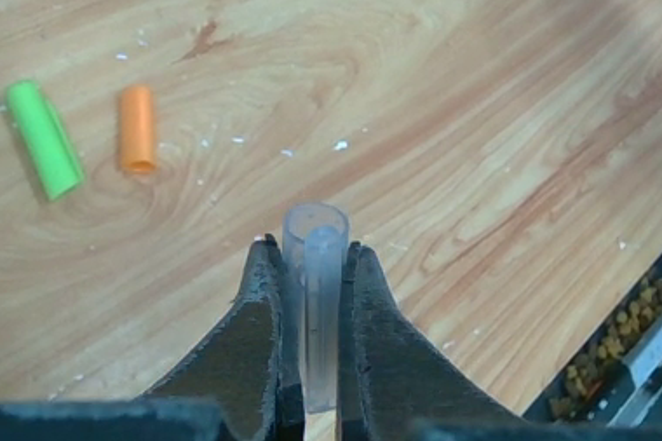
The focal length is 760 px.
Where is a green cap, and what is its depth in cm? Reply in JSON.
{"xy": [53, 154], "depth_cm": 25.1}
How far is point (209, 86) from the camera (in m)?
0.300
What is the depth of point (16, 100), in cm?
25.3
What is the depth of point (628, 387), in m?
0.353
